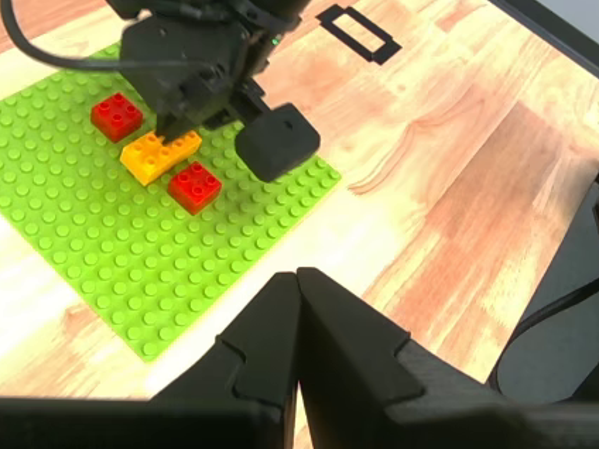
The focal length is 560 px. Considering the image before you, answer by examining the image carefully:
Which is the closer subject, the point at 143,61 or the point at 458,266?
the point at 143,61

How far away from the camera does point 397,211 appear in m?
0.534

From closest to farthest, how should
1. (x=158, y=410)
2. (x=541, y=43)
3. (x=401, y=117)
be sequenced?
(x=158, y=410), (x=401, y=117), (x=541, y=43)

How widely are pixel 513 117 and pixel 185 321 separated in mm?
469

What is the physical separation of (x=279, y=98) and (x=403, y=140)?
0.450 ft

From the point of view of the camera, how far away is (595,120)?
28.50 inches

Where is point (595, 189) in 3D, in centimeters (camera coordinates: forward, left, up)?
(65.9, -33.3, 4.0)

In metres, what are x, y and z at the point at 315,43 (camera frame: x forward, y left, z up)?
(0.627, -0.018, 0.207)

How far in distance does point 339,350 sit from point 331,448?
0.055 ft

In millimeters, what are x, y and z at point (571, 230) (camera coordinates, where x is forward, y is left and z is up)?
(629, -291, -6)

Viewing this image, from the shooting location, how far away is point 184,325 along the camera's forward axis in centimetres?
40.3

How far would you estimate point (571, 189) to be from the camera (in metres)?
0.635

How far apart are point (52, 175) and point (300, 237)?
0.211m

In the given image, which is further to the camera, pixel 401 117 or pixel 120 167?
pixel 401 117

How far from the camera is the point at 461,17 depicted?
2.472 ft

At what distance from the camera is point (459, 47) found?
0.714 metres

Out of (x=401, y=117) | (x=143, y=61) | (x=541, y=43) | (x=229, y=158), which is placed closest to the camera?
(x=143, y=61)

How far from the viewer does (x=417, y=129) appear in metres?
0.604

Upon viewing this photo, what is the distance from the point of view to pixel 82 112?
47.2cm

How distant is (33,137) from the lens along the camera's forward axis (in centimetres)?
44.1

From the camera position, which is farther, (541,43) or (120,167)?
(541,43)

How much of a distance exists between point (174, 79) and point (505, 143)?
1.477 feet

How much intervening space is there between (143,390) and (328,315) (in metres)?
0.325
